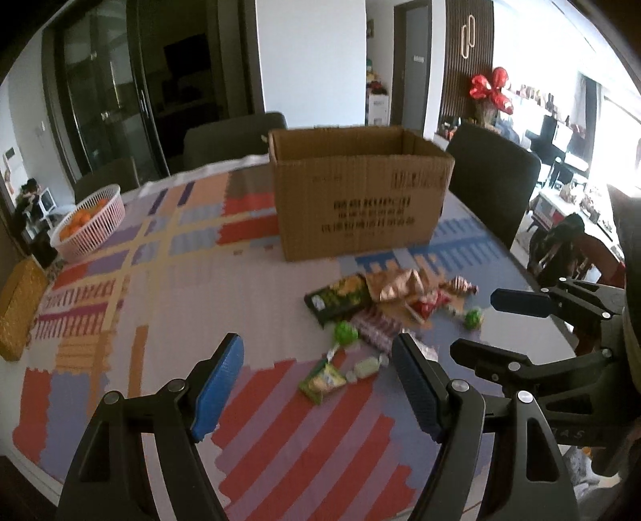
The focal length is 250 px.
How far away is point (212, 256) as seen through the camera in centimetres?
37.3

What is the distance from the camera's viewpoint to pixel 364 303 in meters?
0.289

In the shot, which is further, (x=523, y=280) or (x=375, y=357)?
(x=523, y=280)

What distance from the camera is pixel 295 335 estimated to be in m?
0.277

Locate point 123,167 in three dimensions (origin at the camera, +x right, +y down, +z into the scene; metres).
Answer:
(-0.684, -0.370, 0.610)

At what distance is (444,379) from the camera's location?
0.248 feet

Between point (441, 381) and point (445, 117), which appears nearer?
point (441, 381)

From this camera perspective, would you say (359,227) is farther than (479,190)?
No

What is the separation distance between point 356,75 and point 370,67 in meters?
2.884

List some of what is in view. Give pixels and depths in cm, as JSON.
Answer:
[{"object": "open cardboard box", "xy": [361, 200], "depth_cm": 29.2}, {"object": "gold wrapper", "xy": [395, 283], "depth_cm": 27.6}, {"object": "dark green packet", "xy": [339, 299], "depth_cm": 29.1}, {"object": "small green-yellow packet", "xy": [323, 381], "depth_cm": 22.4}]

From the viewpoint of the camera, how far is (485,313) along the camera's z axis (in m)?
0.280

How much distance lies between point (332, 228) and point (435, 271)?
6.51 inches

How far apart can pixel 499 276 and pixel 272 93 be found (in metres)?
1.385

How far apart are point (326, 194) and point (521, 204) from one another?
2.252 feet

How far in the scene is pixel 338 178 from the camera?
0.264 meters

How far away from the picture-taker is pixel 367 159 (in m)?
0.250

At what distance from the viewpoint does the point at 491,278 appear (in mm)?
320

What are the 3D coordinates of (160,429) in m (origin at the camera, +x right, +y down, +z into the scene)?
(-0.046, 0.046, 0.051)
